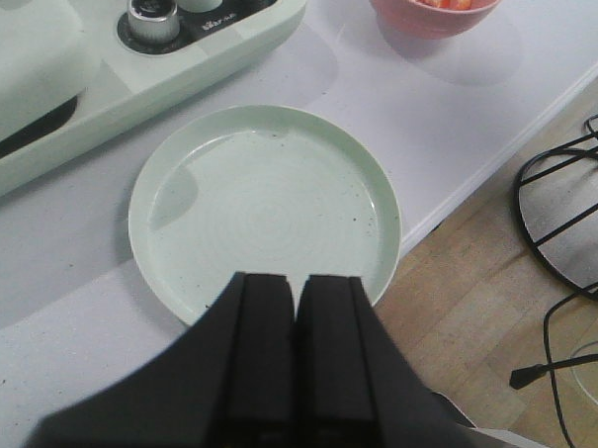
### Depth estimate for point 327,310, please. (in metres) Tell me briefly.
Looks like 0.100 meters.

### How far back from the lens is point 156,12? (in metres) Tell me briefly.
About 0.318 meters from the camera.

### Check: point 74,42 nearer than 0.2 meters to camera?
no

